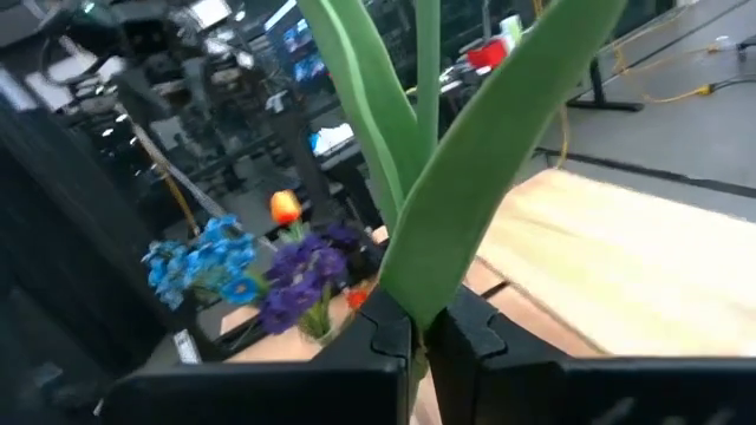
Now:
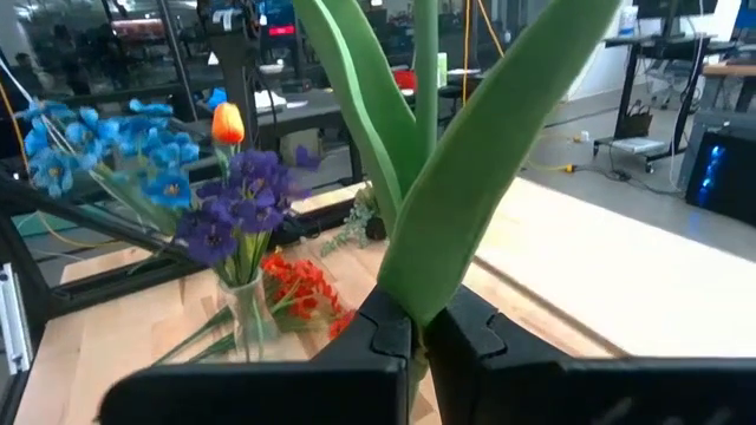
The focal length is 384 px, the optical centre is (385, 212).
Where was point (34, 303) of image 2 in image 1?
[204, 355]
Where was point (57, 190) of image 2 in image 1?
[174, 305]
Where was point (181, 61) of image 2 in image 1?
hidden
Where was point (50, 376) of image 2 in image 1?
hidden
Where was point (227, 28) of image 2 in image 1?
[279, 109]
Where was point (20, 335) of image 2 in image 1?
hidden
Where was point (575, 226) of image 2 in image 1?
[619, 228]
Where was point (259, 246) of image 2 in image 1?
[321, 307]
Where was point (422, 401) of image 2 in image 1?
hidden
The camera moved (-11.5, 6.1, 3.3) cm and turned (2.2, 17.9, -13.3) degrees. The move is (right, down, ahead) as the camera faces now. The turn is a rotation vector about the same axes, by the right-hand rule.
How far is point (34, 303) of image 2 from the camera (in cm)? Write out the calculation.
Match in image 1: (204, 355)
Lens distortion: small
With the camera's turn undone = (204, 355) rotated by (-2.2, -17.9, 13.3) degrees = (-21, 337)
Disparity in x = -21 - 34 = -55 px
Pixels from centre = -21 - 385 = -406 px
Depth = (focal length · move right - pixels from centre · move ahead) / disparity = (384 · (-11.5) - (-406) · 3.3) / (-55) = (-4416 - (-1339.8)) / (-55) = -3076.2 / (-55) = 55.9 cm
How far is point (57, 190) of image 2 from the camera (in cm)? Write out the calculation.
Match in image 1: (174, 305)
Lens distortion: small
With the camera's turn undone = (174, 305) rotated by (-2.2, -17.9, 13.3) degrees = (-50, 267)
Disparity in x = -50 - 57 = -107 px
Pixels from centre = -50 - 385 = -435 px
Depth = (focal length · move right - pixels from centre · move ahead) / disparity = (384 · (-11.5) - (-435) · 3.3) / (-107) = (-4416 - (-1435.5)) / (-107) = -2980.5 / (-107) = 27.9 cm
